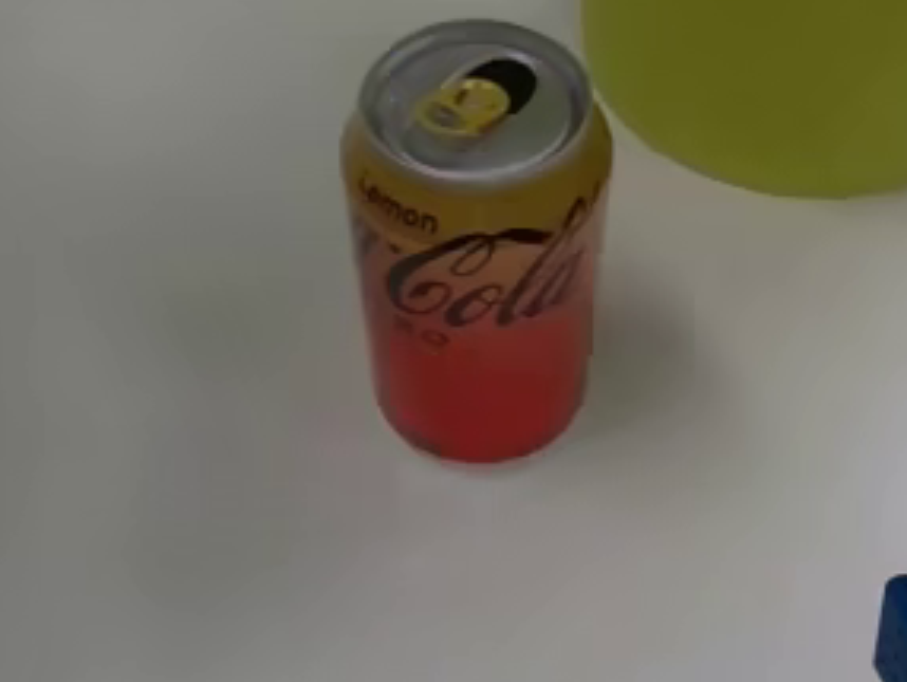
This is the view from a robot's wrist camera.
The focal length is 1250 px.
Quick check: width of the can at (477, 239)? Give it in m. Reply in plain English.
0.060 m, roughly.

